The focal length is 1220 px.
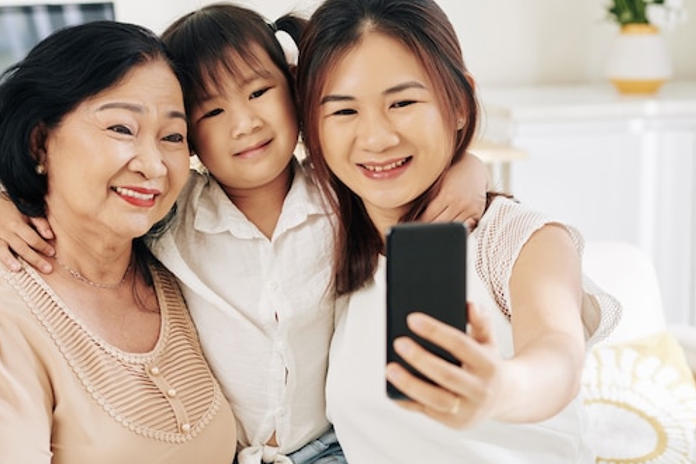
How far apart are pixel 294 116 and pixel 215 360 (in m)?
0.33

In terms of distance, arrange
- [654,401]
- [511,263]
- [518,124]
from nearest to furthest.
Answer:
[511,263]
[654,401]
[518,124]

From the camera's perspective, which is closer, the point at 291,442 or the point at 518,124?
the point at 291,442

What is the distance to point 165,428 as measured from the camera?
1443 millimetres

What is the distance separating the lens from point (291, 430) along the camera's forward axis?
1601mm

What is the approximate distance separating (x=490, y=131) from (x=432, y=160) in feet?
5.63

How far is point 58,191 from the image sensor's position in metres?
1.47

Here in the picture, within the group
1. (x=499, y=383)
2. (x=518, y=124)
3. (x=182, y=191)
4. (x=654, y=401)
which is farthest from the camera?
(x=518, y=124)

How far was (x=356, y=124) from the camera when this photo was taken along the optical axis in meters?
1.47

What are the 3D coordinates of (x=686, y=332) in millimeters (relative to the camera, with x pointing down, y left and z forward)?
(178, -602, 2185)

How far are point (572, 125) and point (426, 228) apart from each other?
218 centimetres

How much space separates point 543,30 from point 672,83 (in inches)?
17.3

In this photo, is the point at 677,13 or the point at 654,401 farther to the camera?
the point at 677,13

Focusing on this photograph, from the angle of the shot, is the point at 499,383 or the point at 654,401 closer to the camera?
the point at 499,383

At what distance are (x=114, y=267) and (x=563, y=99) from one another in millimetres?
1945

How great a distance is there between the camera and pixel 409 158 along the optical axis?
4.87 feet

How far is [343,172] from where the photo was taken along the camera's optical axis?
1.51 meters

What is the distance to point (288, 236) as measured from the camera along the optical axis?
1.61 meters

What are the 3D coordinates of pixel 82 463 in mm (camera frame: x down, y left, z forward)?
(262, 301, 1385)

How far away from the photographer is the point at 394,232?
1.03 metres

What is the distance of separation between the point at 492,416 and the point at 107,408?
0.52 m

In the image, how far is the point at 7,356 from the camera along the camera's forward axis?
135cm

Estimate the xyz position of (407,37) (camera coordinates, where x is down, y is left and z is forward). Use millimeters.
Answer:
(-233, -71, 1465)
